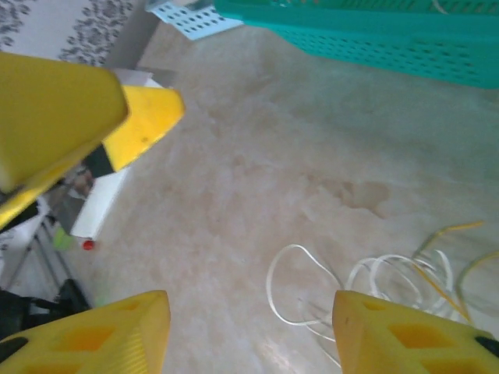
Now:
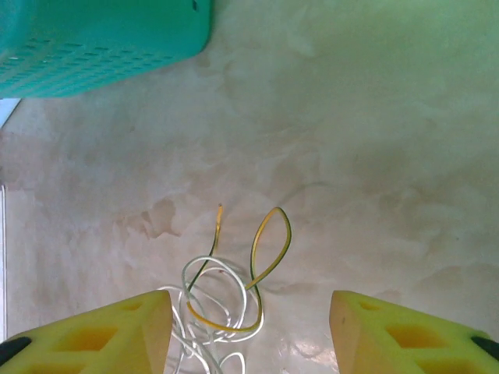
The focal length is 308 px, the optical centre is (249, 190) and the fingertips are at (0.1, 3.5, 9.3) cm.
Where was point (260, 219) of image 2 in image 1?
[494, 247]
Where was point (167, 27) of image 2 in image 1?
out of view
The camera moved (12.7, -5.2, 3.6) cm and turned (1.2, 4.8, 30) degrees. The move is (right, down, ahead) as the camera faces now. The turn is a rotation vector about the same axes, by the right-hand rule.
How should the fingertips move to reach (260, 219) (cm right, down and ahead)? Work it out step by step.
In image 1: (494, 247)
Lens distortion: small
With the camera's turn undone = (494, 247) rotated by (-1.2, -4.8, -30) degrees = (453, 134)
Parallax in x = 453 - 260 = 193 px
Pixels from centre = 453 - 249 = 204 px
Depth = (focal length * move right - pixels from centre * move ahead) / parallax = (308 * 12.7 - 204 * 3.6) / 193 = (3911.6 - 734.4) / 193 = 3177.2 / 193 = 16.5 cm
Right of the camera = (x - centre x) * depth / focal length = (260 - 249) * 16.5 / 308 = 0.6 cm
Down from the camera = (y - centre y) * depth / focal length = (219 - 190) * 16.5 / 308 = 1.6 cm
Offset = (right, down, depth) - fingertips = (0.6, 1.6, 16.5) - (0.1, 3.5, 9.3) = (0.5, -1.9, 7.2) cm
Between the fingers? no
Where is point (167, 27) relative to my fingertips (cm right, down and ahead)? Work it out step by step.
In image 1: out of view, so can't triangulate
Estimated depth: about 15.5 cm
Right of the camera = (x - centre x) * depth / focal length = (167 - 249) * 15.5 / 308 = -4.1 cm
Down from the camera = (y - centre y) * depth / focal length = (27 - 190) * 15.5 / 308 = -8.2 cm
Offset = (right, down, depth) - fingertips = (-4.1, -8.2, 15.5) - (0.1, 3.5, 9.3) = (-4.2, -11.7, 6.2) cm
Between the fingers? no
